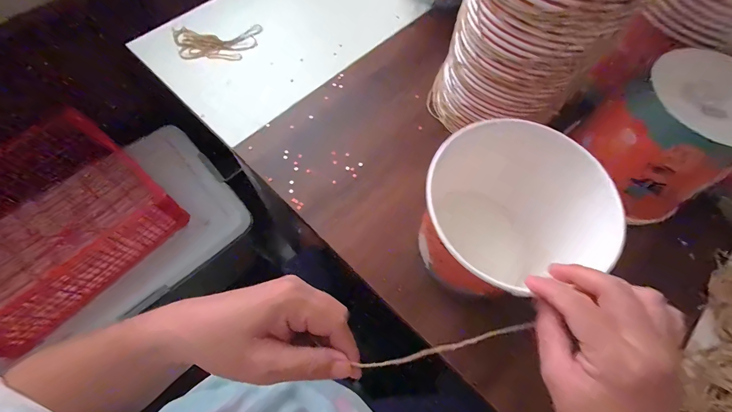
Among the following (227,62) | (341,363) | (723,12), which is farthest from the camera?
(227,62)

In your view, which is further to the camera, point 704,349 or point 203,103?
point 203,103

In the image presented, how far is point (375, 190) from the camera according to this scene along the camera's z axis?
0.426 meters

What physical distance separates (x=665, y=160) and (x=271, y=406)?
18.93 inches

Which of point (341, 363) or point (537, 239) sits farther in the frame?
point (537, 239)

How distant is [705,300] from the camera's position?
1.218 ft

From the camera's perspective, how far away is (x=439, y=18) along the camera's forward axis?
0.539 meters

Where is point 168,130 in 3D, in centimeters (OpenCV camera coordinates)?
(-33.3, -12.8, 54.0)

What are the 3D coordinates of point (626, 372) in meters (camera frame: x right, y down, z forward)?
(0.146, 0.093, 0.179)

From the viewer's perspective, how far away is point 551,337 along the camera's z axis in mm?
226

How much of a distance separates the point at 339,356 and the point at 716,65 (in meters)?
0.471

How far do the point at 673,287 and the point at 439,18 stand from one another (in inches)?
19.99

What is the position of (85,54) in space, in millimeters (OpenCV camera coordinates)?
(-288, -155, 328)

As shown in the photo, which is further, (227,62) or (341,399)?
(227,62)

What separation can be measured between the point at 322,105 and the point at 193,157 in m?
0.311

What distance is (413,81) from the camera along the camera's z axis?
503 millimetres

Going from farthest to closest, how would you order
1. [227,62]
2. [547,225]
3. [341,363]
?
[227,62], [547,225], [341,363]

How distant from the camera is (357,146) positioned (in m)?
0.453

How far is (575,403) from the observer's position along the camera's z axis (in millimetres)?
203

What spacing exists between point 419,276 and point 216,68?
1.460 feet

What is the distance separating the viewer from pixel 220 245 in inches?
32.80

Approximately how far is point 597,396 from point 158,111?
2.010 ft

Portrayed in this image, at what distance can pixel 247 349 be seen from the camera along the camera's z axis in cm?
20.2
